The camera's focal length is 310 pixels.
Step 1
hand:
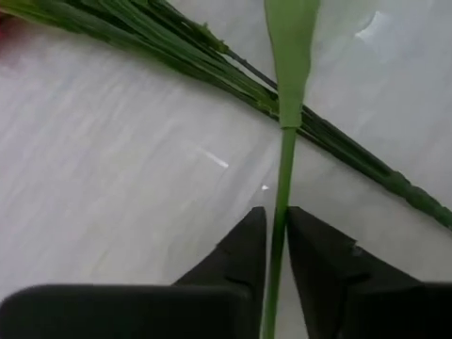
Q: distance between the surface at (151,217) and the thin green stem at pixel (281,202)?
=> 5.5 centimetres.
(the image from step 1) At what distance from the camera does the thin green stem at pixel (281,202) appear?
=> 11.6 centimetres.
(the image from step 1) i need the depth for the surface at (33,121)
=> 15.1 centimetres.
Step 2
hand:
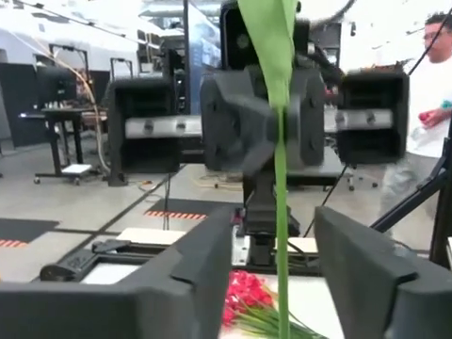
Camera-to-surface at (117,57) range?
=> 549.0 centimetres.
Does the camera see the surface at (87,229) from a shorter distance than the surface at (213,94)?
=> No.
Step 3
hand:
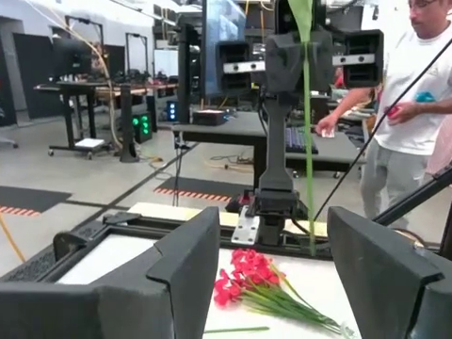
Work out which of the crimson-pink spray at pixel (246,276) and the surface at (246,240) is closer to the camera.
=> The crimson-pink spray at pixel (246,276).
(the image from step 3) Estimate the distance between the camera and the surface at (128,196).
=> 312.8 centimetres.
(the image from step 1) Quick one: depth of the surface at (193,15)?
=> 14.2 centimetres.
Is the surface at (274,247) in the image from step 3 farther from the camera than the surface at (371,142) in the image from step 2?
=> Yes.
